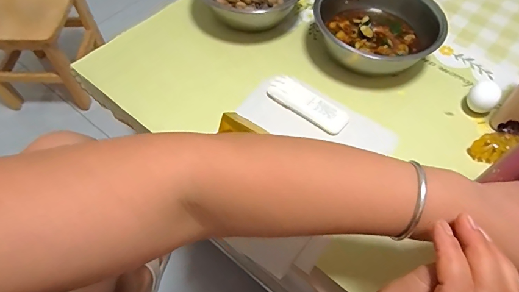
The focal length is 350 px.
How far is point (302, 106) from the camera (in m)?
0.504
